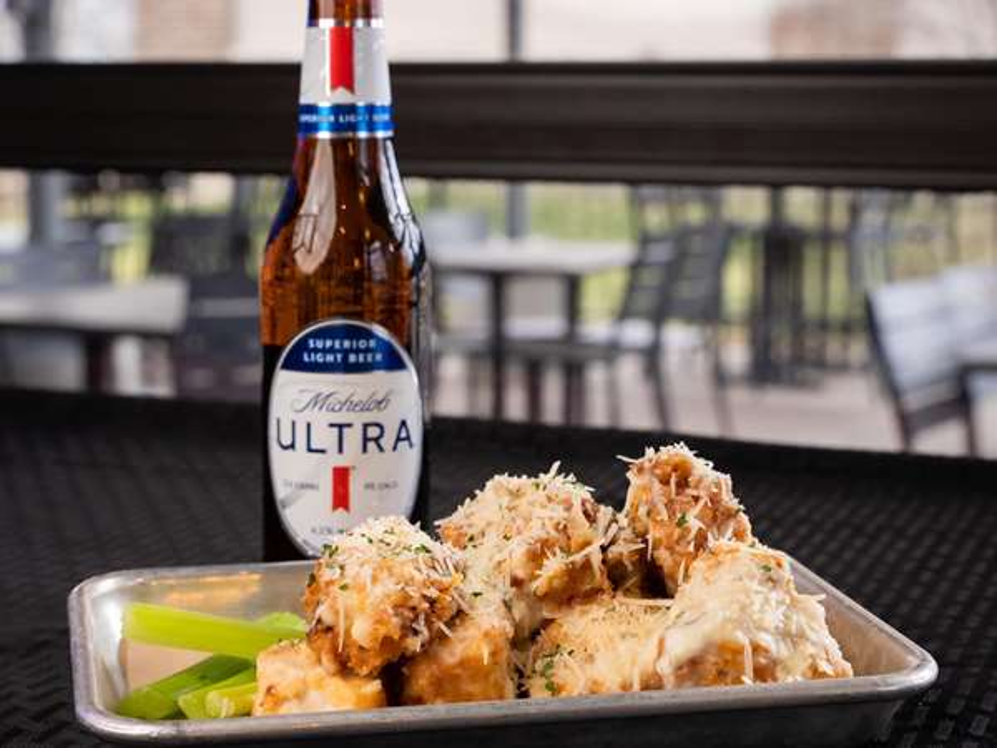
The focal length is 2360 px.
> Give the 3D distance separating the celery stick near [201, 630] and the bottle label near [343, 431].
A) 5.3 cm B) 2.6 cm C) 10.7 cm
C
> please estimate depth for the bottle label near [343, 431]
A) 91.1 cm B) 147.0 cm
A
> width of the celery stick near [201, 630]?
1.3 cm
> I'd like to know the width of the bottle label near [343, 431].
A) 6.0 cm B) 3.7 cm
A
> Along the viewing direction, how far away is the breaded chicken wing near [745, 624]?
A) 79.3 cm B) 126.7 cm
A
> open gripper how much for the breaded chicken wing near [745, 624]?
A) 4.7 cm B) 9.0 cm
A
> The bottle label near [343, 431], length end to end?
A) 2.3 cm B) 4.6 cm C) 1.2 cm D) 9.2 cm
D
